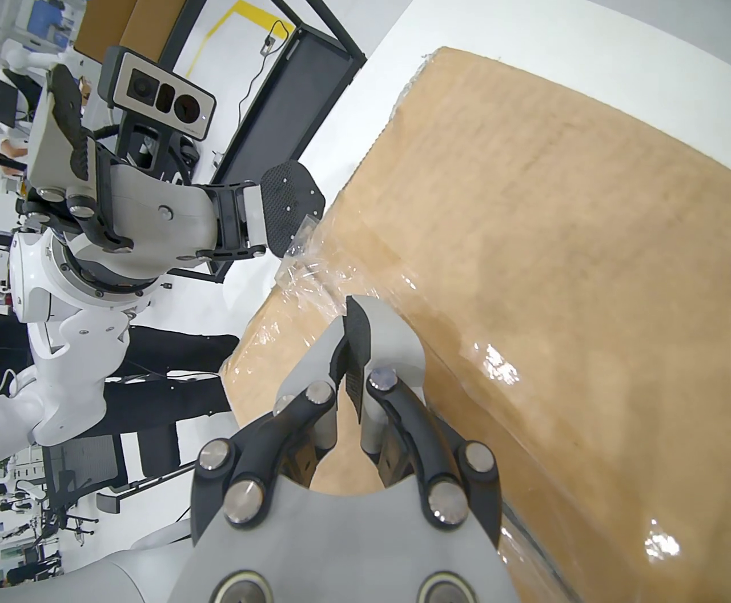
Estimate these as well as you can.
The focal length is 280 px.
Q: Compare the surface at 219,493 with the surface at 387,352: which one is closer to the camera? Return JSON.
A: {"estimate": "surface at 219,493"}
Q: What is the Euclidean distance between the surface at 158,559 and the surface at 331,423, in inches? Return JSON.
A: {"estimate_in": 20.4}
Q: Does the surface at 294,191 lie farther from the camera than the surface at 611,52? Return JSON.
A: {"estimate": false}
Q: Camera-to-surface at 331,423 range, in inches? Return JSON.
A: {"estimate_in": 3.3}
